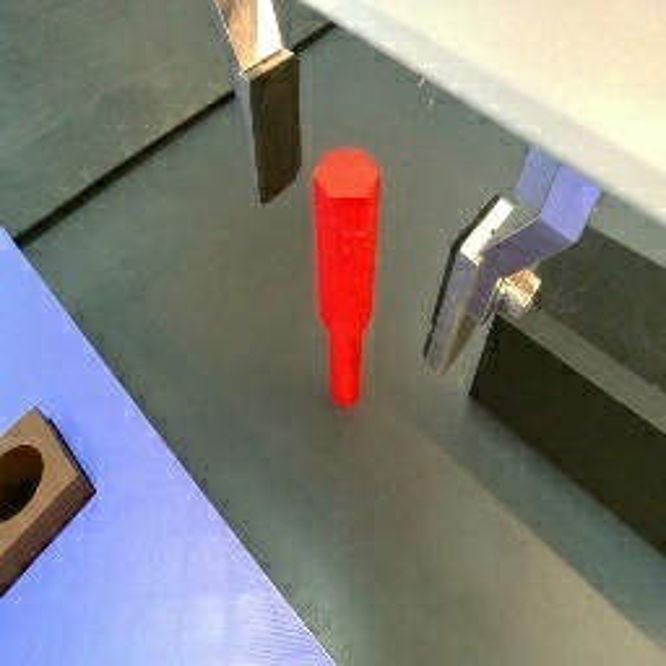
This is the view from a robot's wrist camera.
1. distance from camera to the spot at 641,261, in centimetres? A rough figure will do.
20
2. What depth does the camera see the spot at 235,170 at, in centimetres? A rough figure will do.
30
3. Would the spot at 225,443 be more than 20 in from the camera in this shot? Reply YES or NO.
NO
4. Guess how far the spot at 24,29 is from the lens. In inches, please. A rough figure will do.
11
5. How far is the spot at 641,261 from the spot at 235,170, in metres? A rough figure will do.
0.26
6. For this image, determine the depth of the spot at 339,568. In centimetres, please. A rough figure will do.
17
